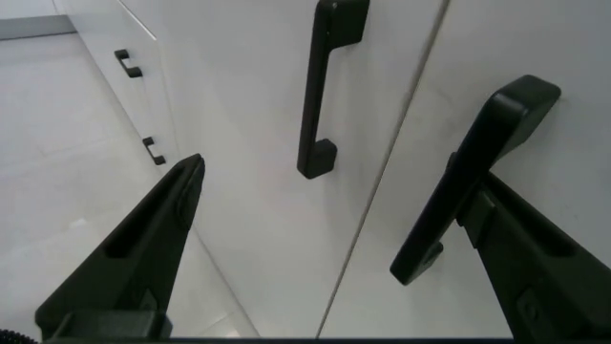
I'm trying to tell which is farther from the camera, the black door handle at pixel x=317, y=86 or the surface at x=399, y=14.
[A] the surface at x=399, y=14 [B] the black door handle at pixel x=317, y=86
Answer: B
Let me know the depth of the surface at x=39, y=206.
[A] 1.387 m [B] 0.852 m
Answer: B
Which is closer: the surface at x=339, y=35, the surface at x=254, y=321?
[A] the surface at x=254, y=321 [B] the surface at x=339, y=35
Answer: B
